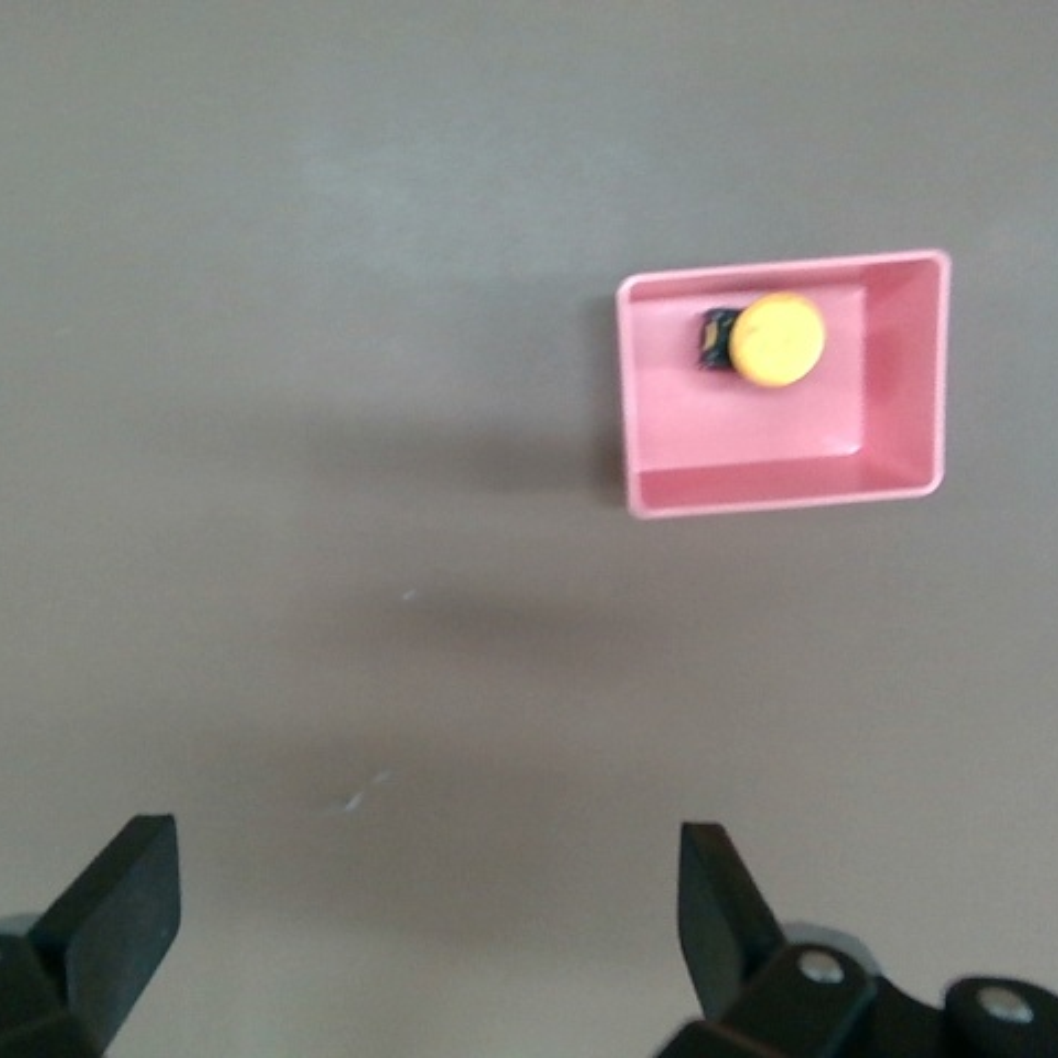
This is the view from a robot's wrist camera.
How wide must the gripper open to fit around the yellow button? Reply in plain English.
About 0.041 m, judging by the image.

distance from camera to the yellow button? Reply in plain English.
Close to 0.365 m.

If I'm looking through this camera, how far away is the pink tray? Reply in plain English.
It's roughly 0.456 m from the lens.

